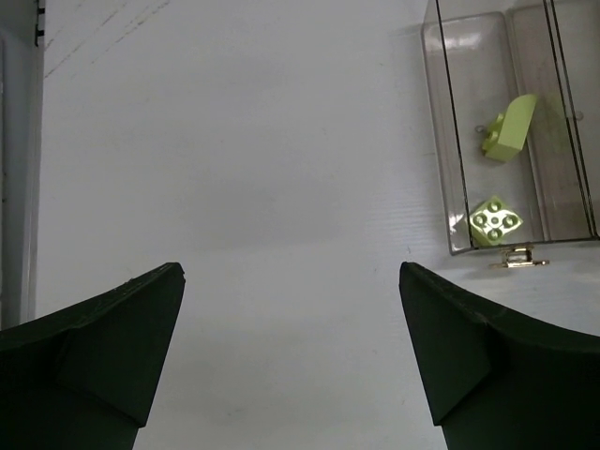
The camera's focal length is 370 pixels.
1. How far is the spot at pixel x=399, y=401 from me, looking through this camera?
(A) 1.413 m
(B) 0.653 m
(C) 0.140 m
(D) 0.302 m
D
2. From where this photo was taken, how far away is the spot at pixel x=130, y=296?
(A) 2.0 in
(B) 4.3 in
B
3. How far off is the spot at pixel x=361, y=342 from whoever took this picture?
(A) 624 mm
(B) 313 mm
B
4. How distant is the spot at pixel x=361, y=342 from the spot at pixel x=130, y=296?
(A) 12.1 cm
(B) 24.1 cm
B
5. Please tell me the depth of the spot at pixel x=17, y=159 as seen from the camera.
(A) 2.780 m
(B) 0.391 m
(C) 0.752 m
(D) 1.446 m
B
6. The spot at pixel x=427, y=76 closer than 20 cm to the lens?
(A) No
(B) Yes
A
